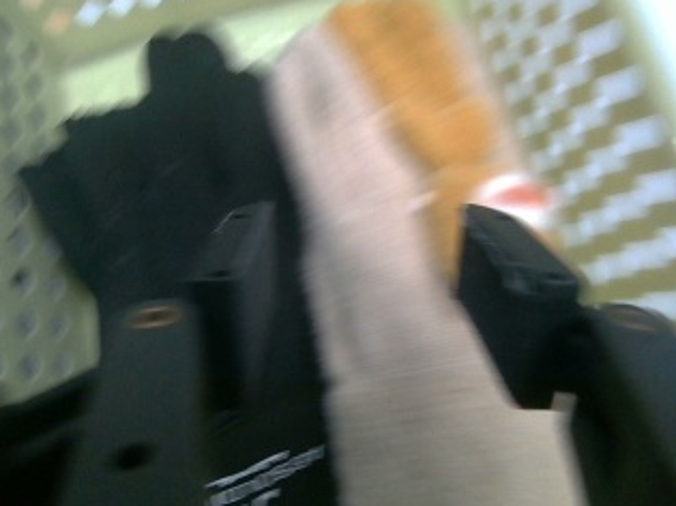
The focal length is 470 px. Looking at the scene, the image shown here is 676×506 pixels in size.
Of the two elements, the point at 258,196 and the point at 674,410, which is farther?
the point at 258,196

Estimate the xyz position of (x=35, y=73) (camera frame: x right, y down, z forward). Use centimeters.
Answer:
(-13.4, -8.0, 20.5)

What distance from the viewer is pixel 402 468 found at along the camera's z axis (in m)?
0.14

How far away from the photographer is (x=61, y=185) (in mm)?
175

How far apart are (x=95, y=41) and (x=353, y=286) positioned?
17.0cm

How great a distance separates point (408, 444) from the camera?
141 mm

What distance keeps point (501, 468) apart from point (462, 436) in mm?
13

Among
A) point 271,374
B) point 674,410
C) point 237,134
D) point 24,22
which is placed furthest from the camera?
point 24,22

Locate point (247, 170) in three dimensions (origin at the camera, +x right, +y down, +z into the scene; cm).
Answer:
(-3.4, -3.1, 17.3)

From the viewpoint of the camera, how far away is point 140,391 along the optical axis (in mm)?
61

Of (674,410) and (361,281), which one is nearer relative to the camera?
(674,410)

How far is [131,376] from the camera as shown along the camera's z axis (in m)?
0.06

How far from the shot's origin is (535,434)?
0.425 feet

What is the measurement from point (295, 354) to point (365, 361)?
2.4cm

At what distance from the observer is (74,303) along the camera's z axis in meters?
0.19

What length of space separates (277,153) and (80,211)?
0.08m

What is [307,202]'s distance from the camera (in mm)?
175

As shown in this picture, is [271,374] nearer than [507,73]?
Yes

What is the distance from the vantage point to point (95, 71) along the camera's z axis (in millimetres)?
220

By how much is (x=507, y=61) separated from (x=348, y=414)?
14.8cm

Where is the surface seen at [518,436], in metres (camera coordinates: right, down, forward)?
(0.050, 0.051, 0.130)

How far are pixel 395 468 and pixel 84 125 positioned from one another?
0.16m

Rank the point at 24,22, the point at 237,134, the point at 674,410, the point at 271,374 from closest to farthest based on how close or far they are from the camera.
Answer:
1. the point at 674,410
2. the point at 271,374
3. the point at 237,134
4. the point at 24,22
